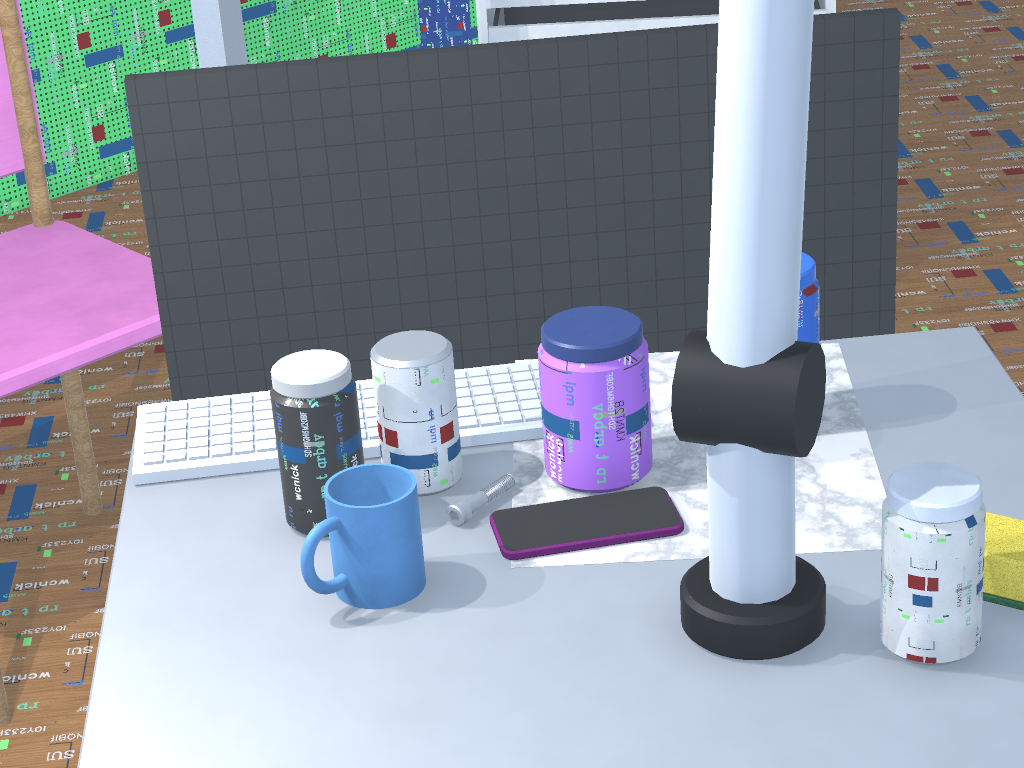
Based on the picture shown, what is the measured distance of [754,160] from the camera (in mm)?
1338

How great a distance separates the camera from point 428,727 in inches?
55.20

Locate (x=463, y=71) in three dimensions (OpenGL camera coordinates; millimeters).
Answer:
(-49, 316, -2108)

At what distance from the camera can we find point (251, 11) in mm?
4545

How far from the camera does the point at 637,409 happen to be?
165.4 cm

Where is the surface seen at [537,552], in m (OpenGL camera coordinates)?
(0.019, -0.129, -1.590)

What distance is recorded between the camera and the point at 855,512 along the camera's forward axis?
1623 millimetres

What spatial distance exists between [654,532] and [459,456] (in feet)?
0.620

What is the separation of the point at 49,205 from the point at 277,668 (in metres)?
1.552

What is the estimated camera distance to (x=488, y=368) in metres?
1.869

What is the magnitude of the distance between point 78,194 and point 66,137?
0.398 feet

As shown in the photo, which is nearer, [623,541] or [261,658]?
[261,658]

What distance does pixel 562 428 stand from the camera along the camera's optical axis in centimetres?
165.6

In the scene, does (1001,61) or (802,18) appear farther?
(1001,61)

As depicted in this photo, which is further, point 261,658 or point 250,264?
point 250,264

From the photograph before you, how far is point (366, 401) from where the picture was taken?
181.7cm

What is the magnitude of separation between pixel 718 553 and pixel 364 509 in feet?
0.846
